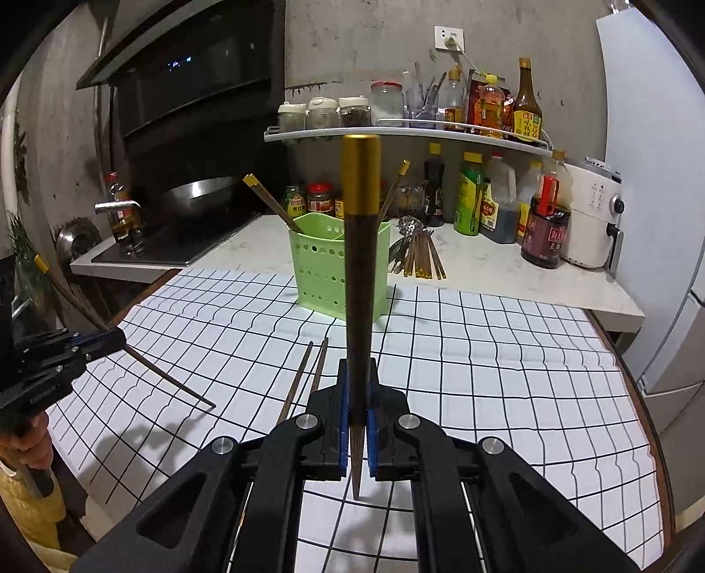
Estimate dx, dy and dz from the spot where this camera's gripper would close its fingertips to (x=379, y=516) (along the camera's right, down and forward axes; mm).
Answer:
(19, 147, 49)

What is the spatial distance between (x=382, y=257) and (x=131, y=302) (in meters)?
0.55

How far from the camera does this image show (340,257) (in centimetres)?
35.4

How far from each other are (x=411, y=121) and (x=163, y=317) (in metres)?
0.70

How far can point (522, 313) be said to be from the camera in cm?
41.0

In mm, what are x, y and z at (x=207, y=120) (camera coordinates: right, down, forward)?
(-529, -647, 706)

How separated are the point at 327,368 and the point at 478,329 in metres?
0.23

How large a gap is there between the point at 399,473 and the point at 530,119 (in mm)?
783

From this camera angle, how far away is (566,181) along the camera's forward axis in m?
0.45

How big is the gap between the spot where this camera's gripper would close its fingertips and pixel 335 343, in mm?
234

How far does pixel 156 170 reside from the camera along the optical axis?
851mm

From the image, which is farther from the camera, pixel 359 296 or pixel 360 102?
pixel 360 102

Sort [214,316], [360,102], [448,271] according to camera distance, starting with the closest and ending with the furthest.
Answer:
1. [214,316]
2. [448,271]
3. [360,102]

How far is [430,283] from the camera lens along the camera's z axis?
1.640 feet

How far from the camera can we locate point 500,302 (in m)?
0.44

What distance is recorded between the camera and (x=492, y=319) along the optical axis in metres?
0.40

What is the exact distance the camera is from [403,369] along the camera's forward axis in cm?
32.2

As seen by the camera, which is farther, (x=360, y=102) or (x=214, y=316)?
(x=360, y=102)

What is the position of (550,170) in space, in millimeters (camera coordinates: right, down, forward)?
(455, -304, 459)

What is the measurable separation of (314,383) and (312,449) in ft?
0.79

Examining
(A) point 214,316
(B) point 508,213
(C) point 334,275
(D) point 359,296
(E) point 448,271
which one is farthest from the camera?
(B) point 508,213

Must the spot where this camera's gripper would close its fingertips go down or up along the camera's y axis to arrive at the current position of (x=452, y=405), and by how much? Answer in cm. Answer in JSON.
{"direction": "down", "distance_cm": 7.9}

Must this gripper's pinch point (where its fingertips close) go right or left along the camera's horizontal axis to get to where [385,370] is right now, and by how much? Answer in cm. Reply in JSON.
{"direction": "right", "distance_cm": 3.5}

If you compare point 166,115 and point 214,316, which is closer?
point 214,316

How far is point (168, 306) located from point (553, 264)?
869mm

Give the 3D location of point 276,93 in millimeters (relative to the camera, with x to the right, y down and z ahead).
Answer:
(-247, -645, 637)

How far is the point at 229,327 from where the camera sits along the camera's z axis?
38.7 centimetres
